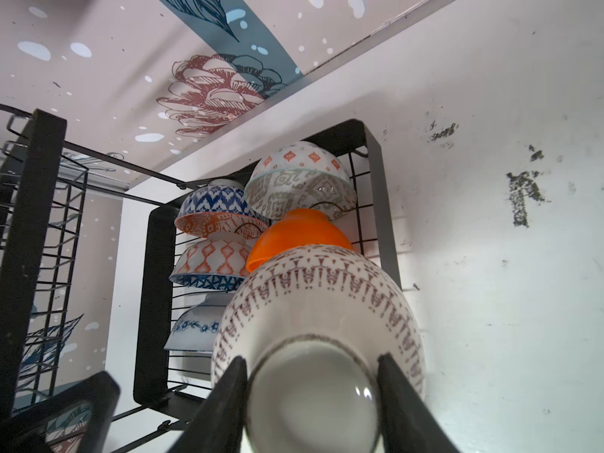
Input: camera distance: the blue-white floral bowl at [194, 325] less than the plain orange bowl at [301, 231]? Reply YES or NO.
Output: NO
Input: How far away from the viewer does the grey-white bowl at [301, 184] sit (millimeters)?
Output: About 251 mm
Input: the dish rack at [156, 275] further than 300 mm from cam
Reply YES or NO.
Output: YES
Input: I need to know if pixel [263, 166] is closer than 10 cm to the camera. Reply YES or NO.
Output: NO
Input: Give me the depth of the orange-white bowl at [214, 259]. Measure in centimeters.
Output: About 28.2 cm
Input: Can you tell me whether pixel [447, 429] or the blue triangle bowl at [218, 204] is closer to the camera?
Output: Pixel [447, 429]
